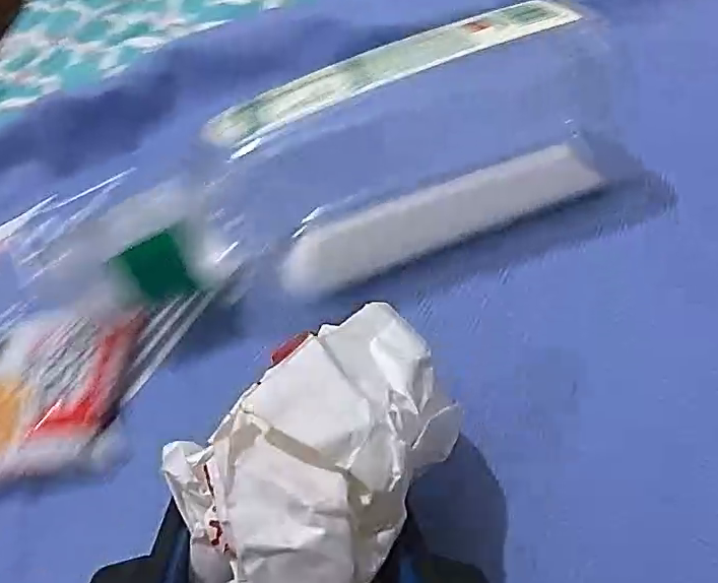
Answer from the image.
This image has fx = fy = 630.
[INFO] farther of the crumpled white paper ball at (x=326, y=488) and the surface at (x=711, y=395): The surface at (x=711, y=395)
[INFO] direct distance the surface at (x=209, y=344)–the surface at (x=6, y=340): 8 cm
[INFO] greater camera distance (the surface at (x=209, y=344), the surface at (x=522, y=460)): The surface at (x=209, y=344)
[INFO] sensor-to-surface at (x=6, y=340) distance: 21 cm
[INFO] measured distance the crumpled white paper ball at (x=326, y=488) to the surface at (x=522, y=460): 7 cm
[INFO] viewer distance to the surface at (x=86, y=129): 39 cm
[INFO] Distance (the surface at (x=327, y=274), the surface at (x=711, y=395)): 13 cm
